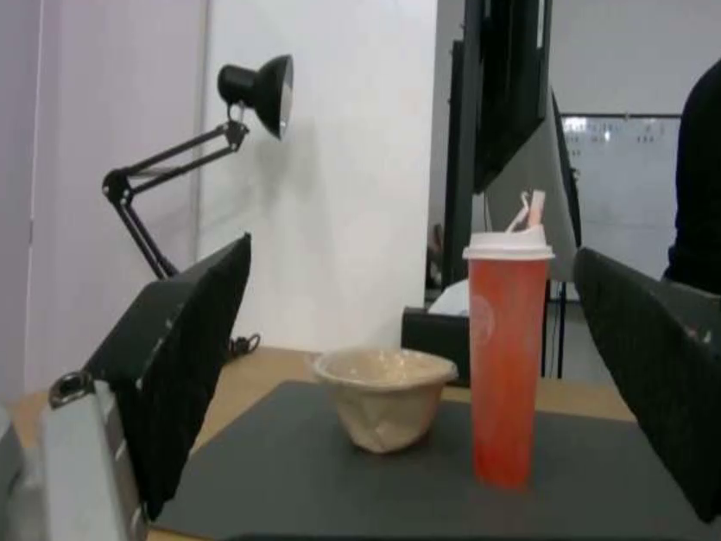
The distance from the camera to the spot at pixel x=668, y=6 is 285 cm.
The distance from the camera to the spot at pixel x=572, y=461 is 47 cm.
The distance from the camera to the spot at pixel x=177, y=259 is 99 cm.
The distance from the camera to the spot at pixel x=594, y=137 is 282 cm.
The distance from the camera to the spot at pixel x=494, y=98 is 106 cm.
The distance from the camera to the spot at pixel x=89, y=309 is 101 cm.
